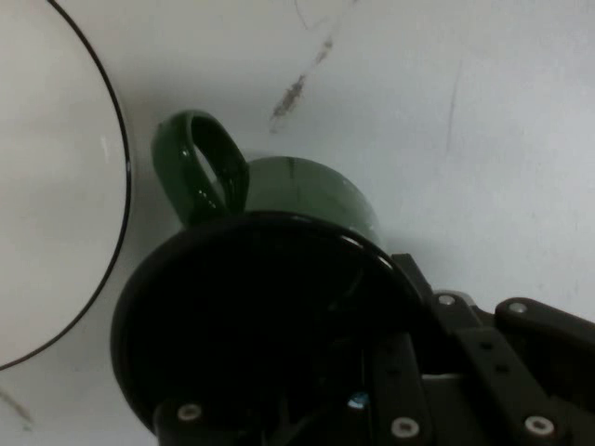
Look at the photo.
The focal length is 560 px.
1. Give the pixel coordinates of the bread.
I don't see any bread in this image.
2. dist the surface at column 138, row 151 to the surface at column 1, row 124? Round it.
about 6 cm
